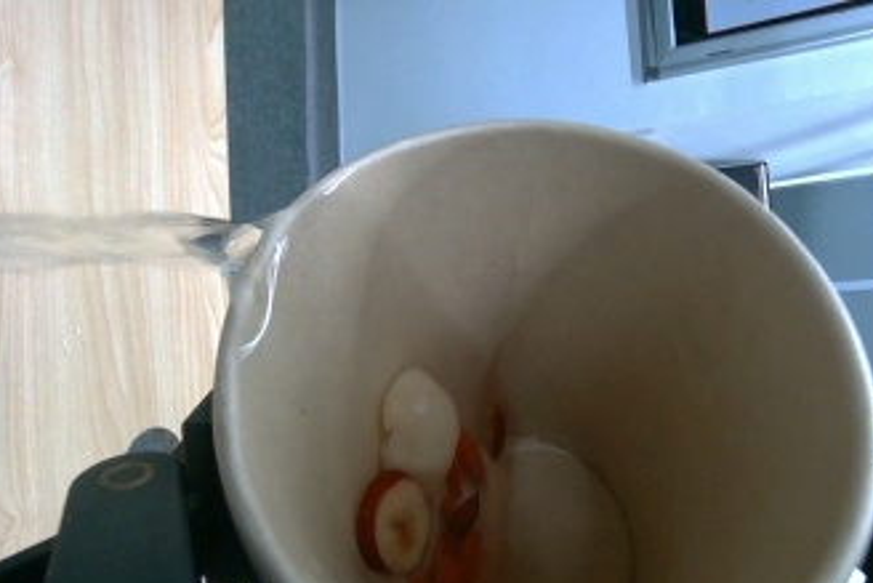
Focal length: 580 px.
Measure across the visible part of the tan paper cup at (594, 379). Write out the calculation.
Physical size ~ 7.7 cm
Endpoints: (219, 379), (869, 379)
Apparent size = 869 - 219 = 650 px
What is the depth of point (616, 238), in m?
0.103
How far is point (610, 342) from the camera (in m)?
0.121
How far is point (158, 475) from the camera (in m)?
0.067
